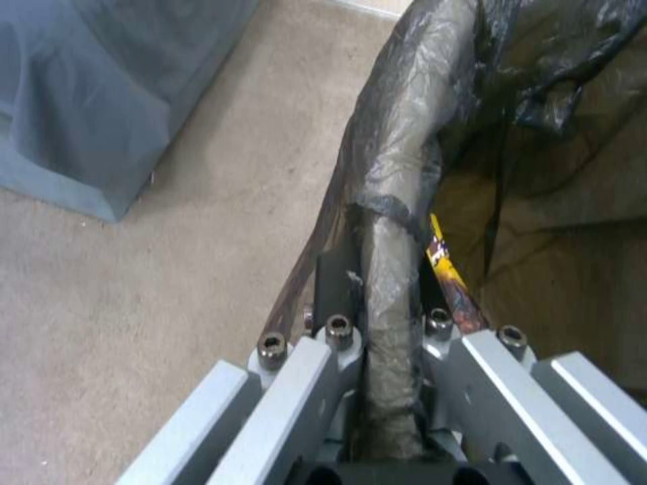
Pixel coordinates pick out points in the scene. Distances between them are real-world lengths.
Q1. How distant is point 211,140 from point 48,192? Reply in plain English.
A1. Measured point to point, point 48,192 and point 211,140 are 29.6cm apart.

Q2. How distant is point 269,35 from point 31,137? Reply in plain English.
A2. Measured point to point, point 31,137 and point 269,35 are 65.7cm apart.

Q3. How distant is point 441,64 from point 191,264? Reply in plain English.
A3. Measured point to point, point 191,264 and point 441,64 are 52.5cm apart.

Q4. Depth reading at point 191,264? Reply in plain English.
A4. Point 191,264 appears at a camera distance of 56.1cm.

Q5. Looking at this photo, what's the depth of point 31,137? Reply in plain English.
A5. The z-distance from the camera to point 31,137 is 39.5cm.

